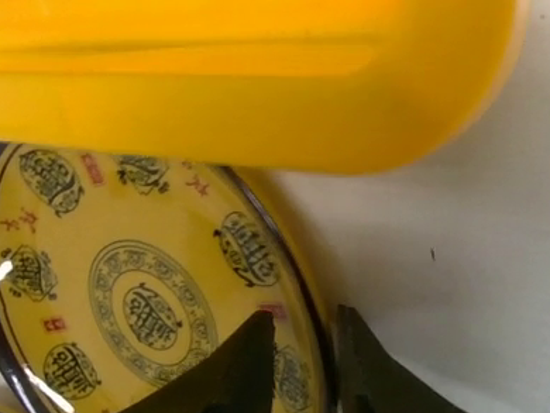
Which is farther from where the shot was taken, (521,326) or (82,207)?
(82,207)

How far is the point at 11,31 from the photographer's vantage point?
17.8cm

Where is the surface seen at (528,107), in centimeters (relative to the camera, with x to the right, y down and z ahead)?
(5.1, -2.0, 10.9)

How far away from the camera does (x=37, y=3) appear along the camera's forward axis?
0.17 metres

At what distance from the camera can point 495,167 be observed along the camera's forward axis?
0.12 metres

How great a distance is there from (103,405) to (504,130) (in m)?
0.17

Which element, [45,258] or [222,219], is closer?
[222,219]

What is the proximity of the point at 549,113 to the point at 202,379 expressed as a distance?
0.08 meters

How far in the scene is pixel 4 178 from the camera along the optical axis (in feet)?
0.64

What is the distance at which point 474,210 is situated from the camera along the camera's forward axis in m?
0.12

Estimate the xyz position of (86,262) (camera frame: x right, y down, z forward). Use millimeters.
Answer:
(-63, 19, 192)

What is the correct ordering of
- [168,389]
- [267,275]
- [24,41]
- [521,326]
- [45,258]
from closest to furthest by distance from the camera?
[168,389], [521,326], [267,275], [24,41], [45,258]

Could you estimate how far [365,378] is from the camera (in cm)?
9.2

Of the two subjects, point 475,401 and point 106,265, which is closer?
point 475,401

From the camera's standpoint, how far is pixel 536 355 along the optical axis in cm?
12.2

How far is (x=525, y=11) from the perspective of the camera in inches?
4.13

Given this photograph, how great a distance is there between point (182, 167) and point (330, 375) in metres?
0.07

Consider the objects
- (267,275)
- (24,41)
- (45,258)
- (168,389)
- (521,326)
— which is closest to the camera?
(168,389)

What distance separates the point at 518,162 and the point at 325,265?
5.6cm

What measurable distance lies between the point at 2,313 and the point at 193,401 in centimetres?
16.2

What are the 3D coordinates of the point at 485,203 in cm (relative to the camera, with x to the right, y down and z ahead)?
(4.6, -0.1, 11.9)

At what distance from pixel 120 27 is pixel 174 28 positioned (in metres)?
0.02

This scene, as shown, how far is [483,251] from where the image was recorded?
0.12 metres
